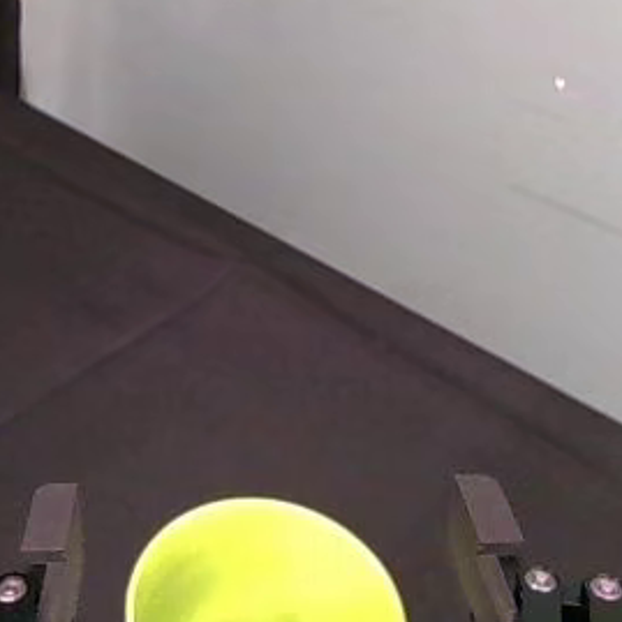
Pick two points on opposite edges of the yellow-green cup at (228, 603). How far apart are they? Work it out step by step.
Actual span ≈ 6.9 cm
Opposite edges: (125, 610), (395, 594)
Span in pixels = √((395 − 125)² + (610 − 594)²) = 270 px
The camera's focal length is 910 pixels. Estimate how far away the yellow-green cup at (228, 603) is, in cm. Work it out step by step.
Depth = focal length × actual span ÷ span in pixels = 910 × 6.9 ÷ 270 = 23.3 cm
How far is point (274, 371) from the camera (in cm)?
41.5
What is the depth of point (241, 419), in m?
0.39
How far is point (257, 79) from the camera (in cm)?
82.3
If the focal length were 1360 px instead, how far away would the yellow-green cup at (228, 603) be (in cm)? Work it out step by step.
Depth = focal length × actual span ÷ span in pixels = 1360 × 6.9 ÷ 270 = 34.8 cm
